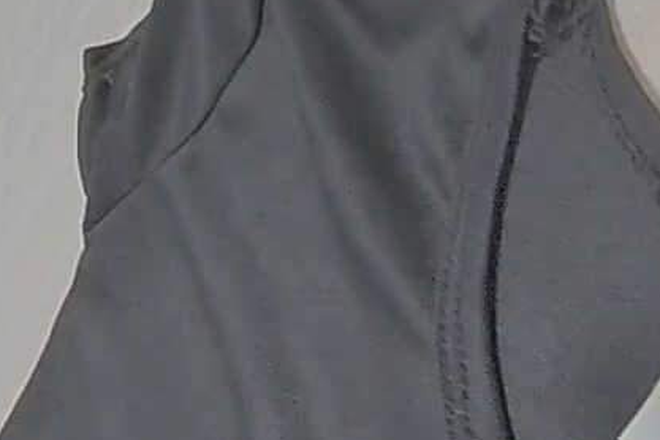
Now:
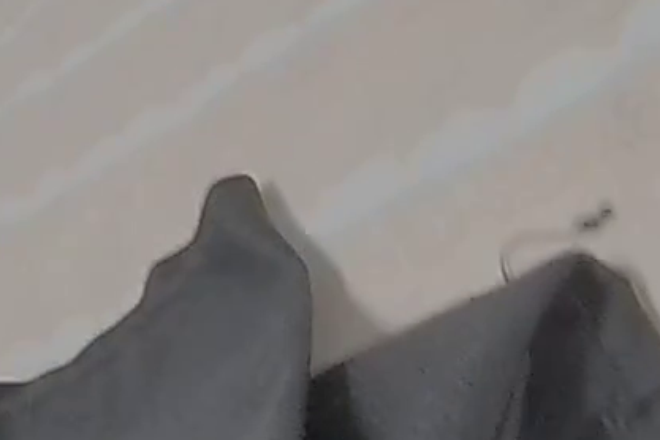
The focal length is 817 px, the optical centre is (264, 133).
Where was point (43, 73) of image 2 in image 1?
hidden
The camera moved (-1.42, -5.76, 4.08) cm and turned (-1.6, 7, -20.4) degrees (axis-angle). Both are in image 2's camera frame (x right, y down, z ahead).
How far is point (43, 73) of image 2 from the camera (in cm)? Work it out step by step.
Match in image 1: hidden, so can't triangulate
Depth ≈ 40.7 cm
